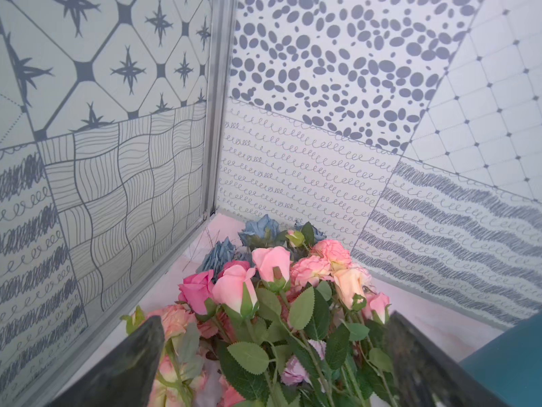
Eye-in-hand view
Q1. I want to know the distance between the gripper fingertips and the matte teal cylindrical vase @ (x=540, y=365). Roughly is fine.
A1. 39 centimeters.

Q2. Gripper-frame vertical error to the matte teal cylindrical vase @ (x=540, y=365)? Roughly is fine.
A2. 21 centimeters down.

